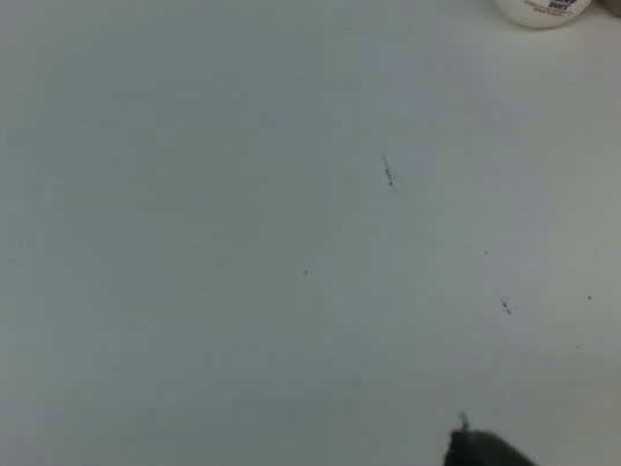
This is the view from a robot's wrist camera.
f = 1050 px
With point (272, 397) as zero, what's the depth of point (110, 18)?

Approx. 15.5 cm.

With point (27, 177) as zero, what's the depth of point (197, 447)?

Approx. -8.9 cm.

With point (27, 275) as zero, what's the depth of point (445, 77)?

Approx. 7.2 cm.

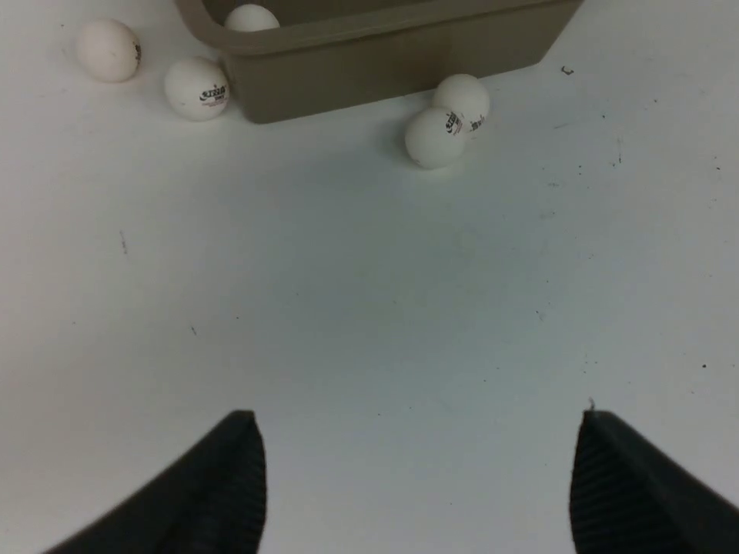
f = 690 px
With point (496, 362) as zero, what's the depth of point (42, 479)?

Approx. -6.1 cm.

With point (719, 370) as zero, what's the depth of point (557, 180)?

Approx. 7.5 cm.

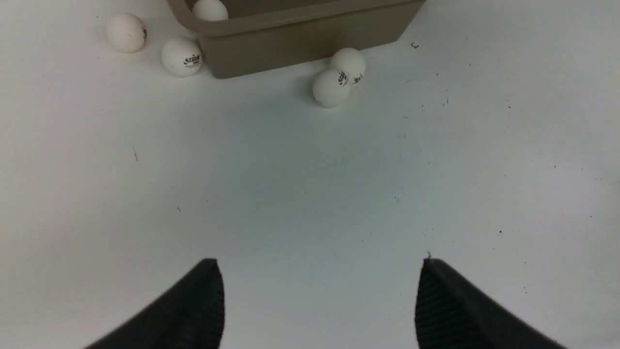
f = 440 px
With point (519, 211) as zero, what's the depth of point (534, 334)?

Approx. -34.9 cm.

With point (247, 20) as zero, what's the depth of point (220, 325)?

Approx. -27.7 cm.

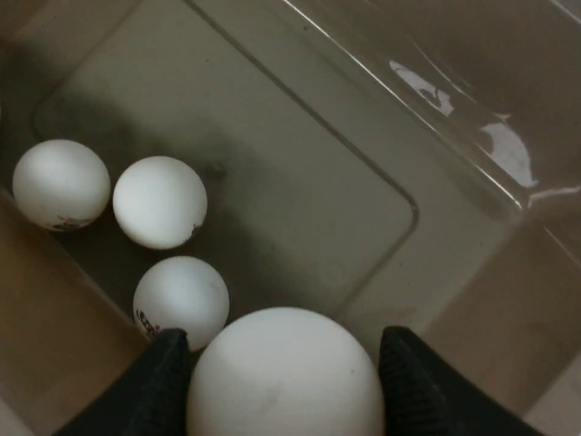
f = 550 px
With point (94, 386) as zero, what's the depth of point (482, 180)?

Approx. 7.0 cm.

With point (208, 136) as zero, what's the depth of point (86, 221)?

Approx. -3.5 cm.

